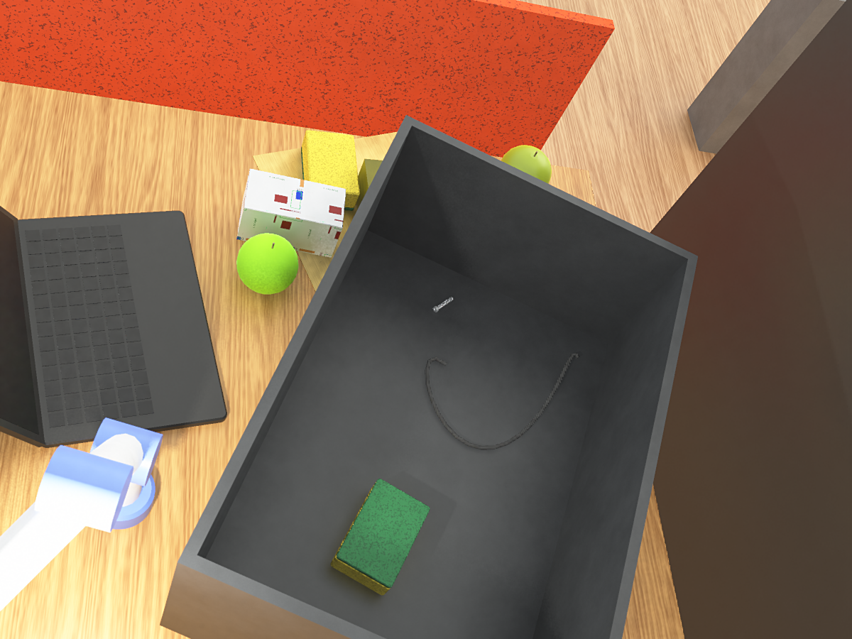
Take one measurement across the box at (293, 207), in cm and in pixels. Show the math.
Physical span ≈ 8.1 cm
Endpoints: (287, 240), (299, 179)
Span in the image = √((299 - 287)² + (240 - 179)²) = 62 px
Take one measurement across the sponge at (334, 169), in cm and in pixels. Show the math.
Physical span ≈ 7.6 cm
Endpoints: (302, 172), (357, 168)
Span in the image = √((357 - 302)² + (172 - 168)²) = 55 px
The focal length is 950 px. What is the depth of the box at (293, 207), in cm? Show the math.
Distance from the camera = focal length · physical span / span in the image = 950 · 8.1 / 62 = 124.1 cm
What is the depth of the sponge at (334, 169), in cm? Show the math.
Distance from the camera = focal length · physical span / span in the image = 950 · 7.6 / 55 = 131.3 cm
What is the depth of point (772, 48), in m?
2.370
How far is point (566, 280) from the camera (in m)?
1.266
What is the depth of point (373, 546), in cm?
104.7
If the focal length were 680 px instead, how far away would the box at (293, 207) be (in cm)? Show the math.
Distance from the camera = focal length · physical span / span in the image = 680 · 8.1 / 62 = 88.8 cm
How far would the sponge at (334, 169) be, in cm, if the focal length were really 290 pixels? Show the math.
Distance from the camera = focal length · physical span / span in the image = 290 · 7.6 / 55 = 40.1 cm
